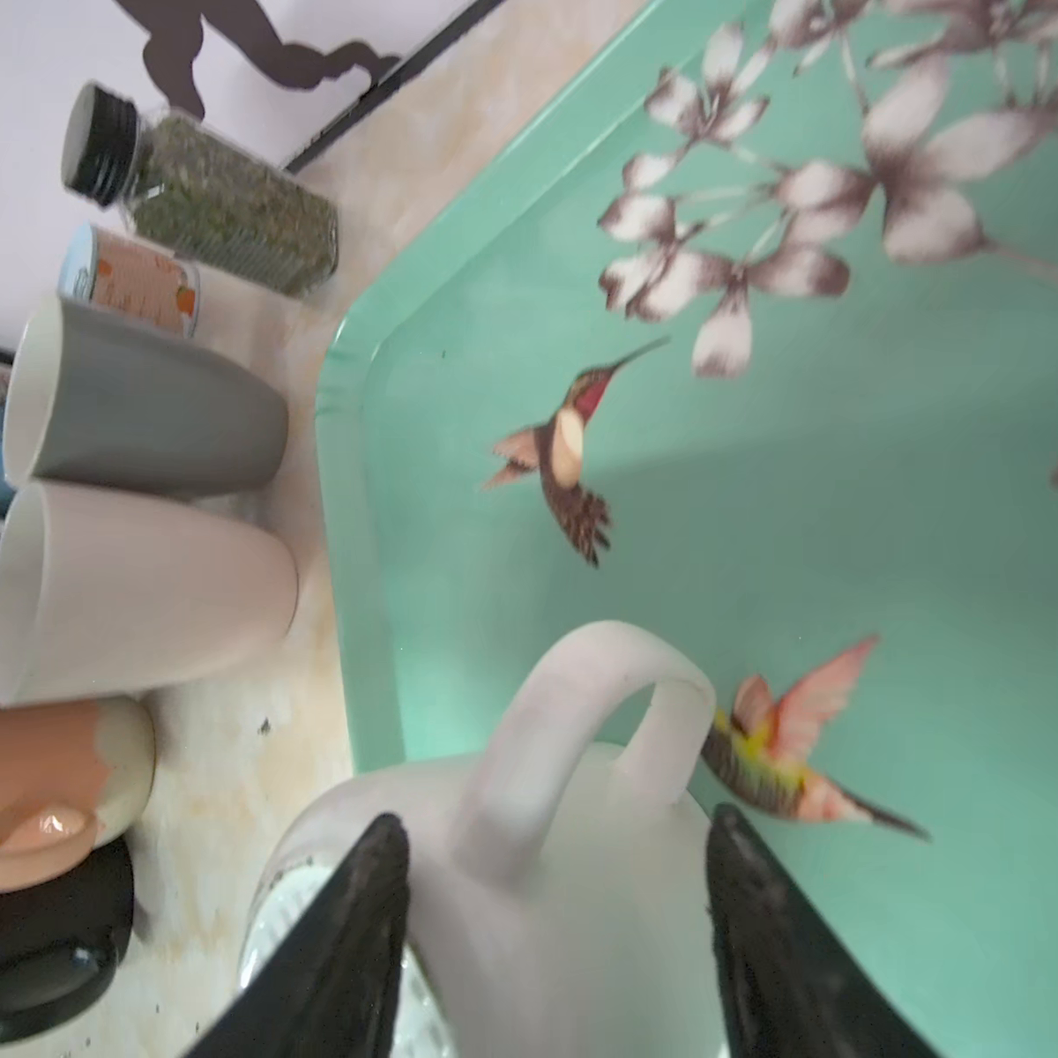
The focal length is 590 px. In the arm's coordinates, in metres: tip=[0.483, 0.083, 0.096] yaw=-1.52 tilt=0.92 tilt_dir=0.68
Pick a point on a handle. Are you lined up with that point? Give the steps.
Handle: at (591, 715)
Where the gripper would land if lowered straight down: (546, 840)
Gap right in the image ~ 0.008 m
Gap up in the image ~ 0.018 m
Image right, in the arm's axes = (cos(yaw), sin(yaw)) = (cos(-1.52), sin(-1.52)) = (0.051, -0.999)
Image up, in the arm's axes = (-sin(yaw), cos(yaw)) = (0.999, 0.051)
Move = gap right * image right + gap up * image up = 0.008 * (0.051, -0.999) + 0.018 * (0.999, 0.051) = (0.018, -0.007) m
Goal = tip + move = (0.483, 0.083) + (0.018, -0.007) = (0.501, 0.076) m
Length of the move = sqrt(0.018**2 + (-0.007)**2) = 0.019 m
Lined up (within 0.02 m)? 0.019 < 0.02, so yes
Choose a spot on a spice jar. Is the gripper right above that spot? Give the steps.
Spice jar: at (207, 192)
Where the gripper would land if lowered straight down: (546, 840)
Gap right in the image ~ -0.188 m
Gap up in the image ~ 0.210 m
Image right, in the arm's axes = (cos(yaw), sin(yaw)) = (cos(-1.52), sin(-1.52)) = (0.051, -0.999)
Image up, in the arm's axes = (-sin(yaw), cos(yaw)) = (0.999, 0.051)
Move = gap right * image right + gap up * image up = -0.188 * (0.051, -0.999) + 0.210 * (0.999, 0.051) = (0.200, 0.199) m
Goal = tip + move = (0.483, 0.083) + (0.200, 0.199) = (0.683, 0.282) m
Length of the move = sqrt(0.200**2 + 0.199**2) = 0.282 m
Lined up (within 0.02 m)? 0.282 >= 0.02, so no
